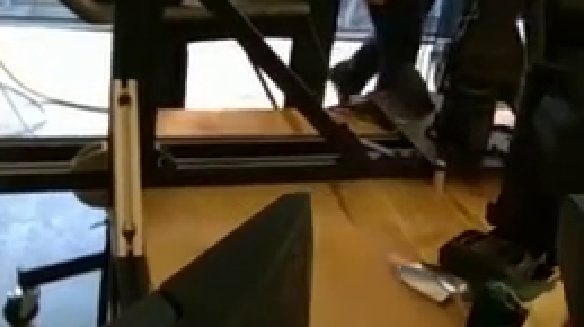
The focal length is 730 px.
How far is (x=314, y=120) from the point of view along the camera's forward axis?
0.72m

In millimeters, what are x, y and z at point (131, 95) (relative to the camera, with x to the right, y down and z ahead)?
(-135, -60, 647)

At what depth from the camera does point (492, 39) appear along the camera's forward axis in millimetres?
724

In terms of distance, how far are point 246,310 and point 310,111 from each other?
64.3 centimetres

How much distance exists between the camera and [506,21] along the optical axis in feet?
2.33

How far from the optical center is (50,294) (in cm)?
184.9

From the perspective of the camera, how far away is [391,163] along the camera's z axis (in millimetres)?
769

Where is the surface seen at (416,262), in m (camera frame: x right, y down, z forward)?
(0.109, 0.085, 0.637)

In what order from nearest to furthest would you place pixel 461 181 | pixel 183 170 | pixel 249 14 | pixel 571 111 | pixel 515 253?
pixel 571 111, pixel 515 253, pixel 183 170, pixel 461 181, pixel 249 14

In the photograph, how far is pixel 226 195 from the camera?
2.321 feet

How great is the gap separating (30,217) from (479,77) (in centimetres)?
167.7

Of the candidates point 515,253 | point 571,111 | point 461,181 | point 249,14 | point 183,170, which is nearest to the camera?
point 571,111

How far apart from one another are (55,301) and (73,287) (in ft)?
0.20

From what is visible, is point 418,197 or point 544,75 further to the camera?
point 418,197

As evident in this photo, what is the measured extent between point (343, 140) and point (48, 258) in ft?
4.66

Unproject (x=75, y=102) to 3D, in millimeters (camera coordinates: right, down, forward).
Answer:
(-764, -224, 2717)

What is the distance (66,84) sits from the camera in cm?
286.0

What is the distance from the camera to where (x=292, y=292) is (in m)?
0.09

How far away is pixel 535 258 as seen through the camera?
503 mm

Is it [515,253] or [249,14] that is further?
[249,14]

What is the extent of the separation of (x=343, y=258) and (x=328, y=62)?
63.9cm

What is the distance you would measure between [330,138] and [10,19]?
305.3cm
